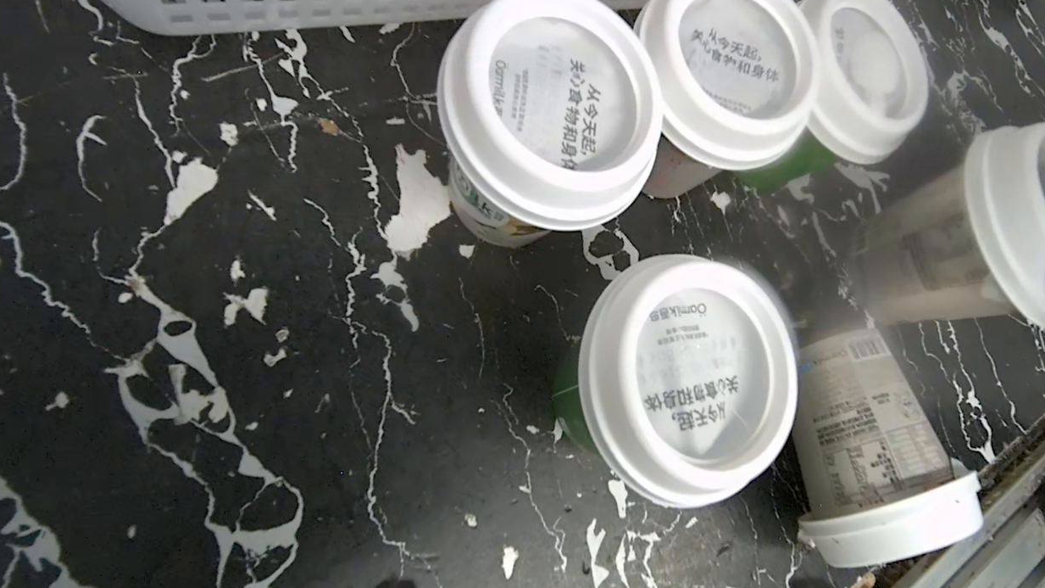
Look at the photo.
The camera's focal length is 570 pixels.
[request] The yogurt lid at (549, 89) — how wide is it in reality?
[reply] 7.0 cm
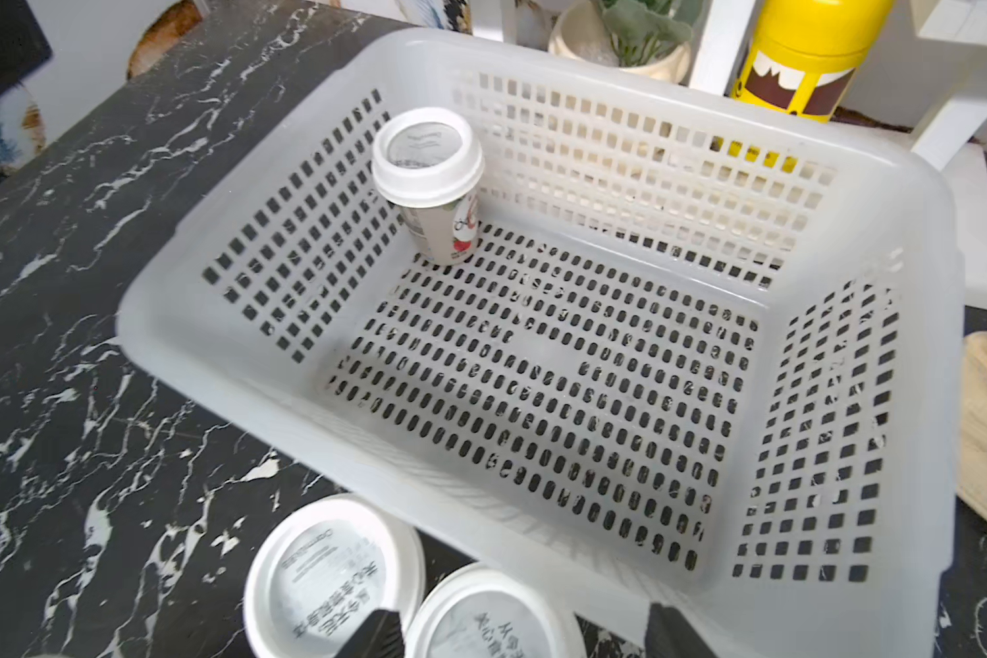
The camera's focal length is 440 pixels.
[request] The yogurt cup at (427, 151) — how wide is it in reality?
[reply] 6.2 cm
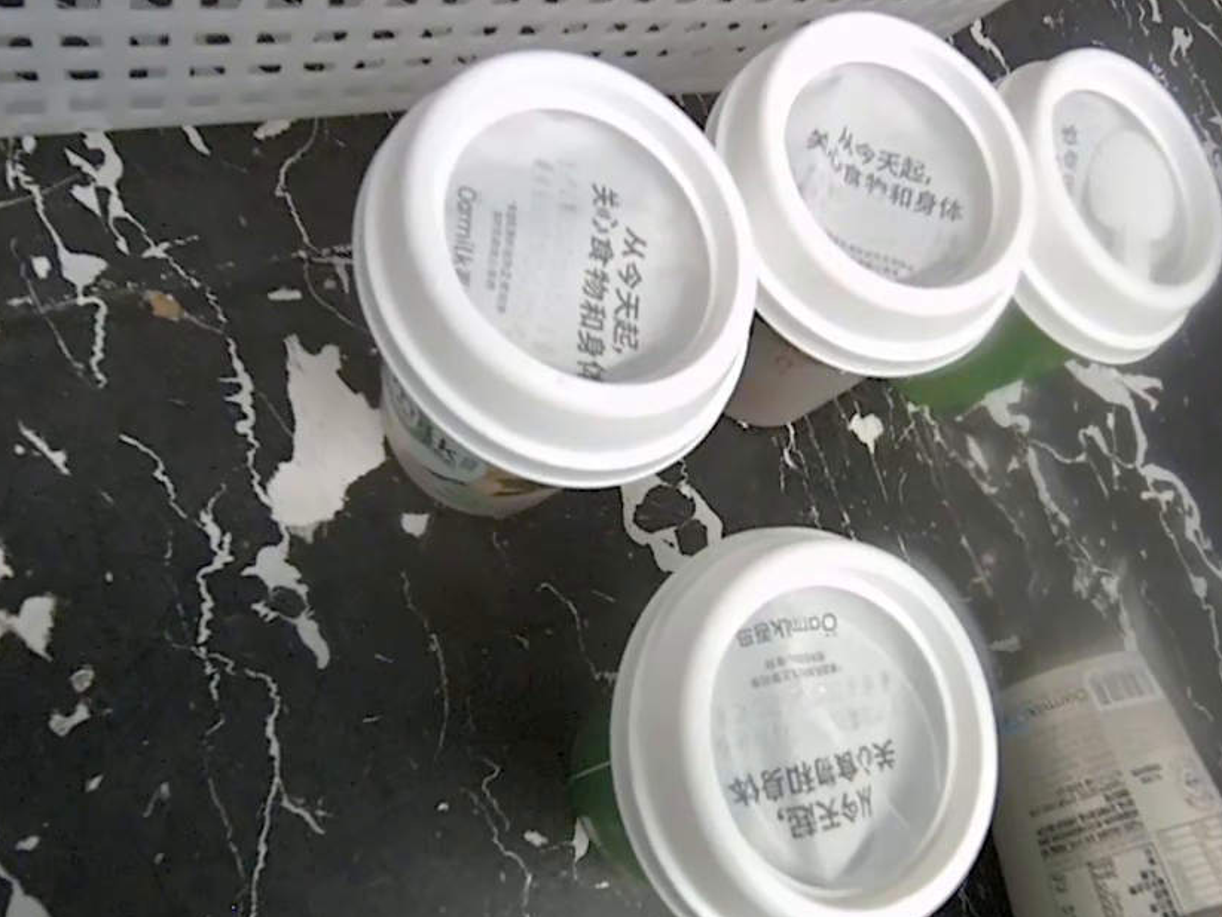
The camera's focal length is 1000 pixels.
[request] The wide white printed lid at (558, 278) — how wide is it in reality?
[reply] 6.8 cm
